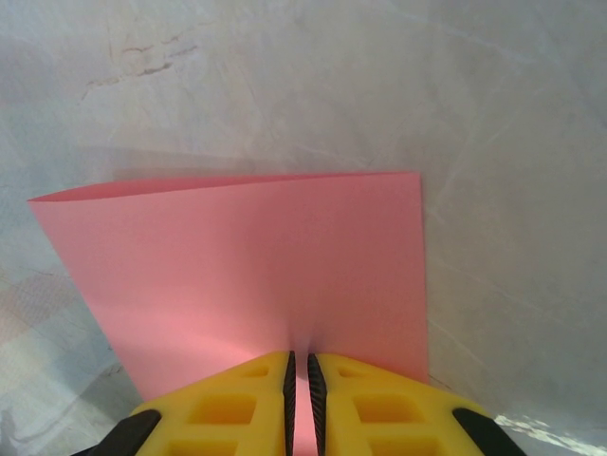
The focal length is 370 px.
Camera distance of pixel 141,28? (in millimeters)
74
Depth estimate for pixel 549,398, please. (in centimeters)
6.7
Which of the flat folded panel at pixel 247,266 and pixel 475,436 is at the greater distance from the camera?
flat folded panel at pixel 247,266
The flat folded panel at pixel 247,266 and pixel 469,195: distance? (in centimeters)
4.8
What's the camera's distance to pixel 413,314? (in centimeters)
7.2
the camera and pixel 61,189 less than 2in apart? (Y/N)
N
